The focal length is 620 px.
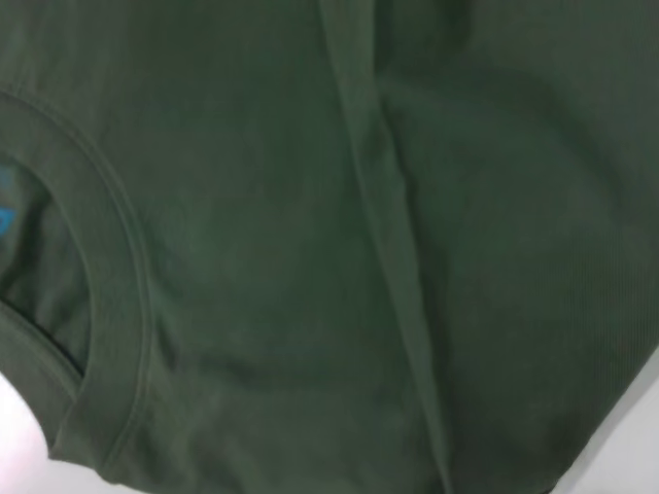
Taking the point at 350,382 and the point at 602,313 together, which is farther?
the point at 350,382

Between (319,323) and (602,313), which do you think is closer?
(602,313)

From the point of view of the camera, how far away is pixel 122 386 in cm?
23.2

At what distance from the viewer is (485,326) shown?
0.639ft

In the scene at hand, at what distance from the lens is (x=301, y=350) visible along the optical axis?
216 mm

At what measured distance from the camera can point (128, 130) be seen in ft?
0.757

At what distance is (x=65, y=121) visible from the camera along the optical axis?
23.6 cm

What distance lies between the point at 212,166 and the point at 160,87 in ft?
0.115

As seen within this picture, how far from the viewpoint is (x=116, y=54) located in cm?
23.1

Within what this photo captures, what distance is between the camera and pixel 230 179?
221mm

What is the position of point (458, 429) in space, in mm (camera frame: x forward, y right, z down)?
(198, 39, 57)

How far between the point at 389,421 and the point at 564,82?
0.120m

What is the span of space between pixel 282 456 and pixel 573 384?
0.099 meters

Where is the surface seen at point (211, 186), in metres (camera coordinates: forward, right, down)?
(0.223, -0.044, -0.022)

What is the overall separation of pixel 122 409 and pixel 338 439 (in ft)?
0.271

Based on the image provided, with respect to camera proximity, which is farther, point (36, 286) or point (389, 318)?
point (36, 286)

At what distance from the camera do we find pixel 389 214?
0.200m

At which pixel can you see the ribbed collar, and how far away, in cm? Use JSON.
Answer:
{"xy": [102, 309], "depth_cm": 23.5}
